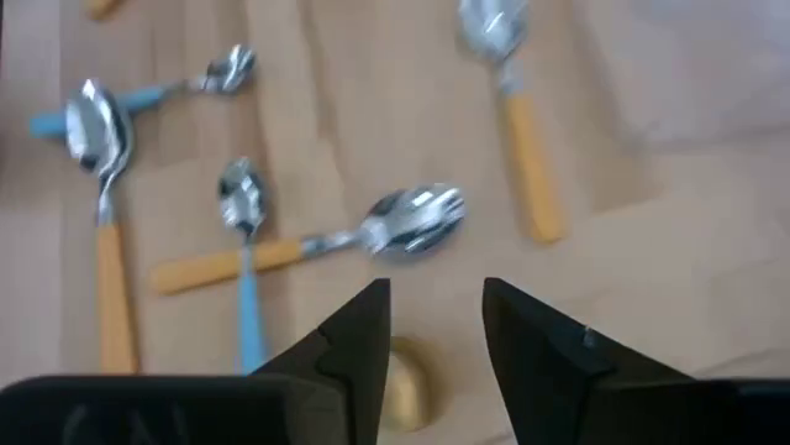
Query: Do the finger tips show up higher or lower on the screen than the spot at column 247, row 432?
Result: higher
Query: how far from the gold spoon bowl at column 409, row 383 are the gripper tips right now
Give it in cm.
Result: 12.1
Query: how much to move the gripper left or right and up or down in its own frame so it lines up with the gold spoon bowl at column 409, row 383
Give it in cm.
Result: left 0.6 and down 9.8
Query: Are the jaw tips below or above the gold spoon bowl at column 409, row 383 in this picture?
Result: above
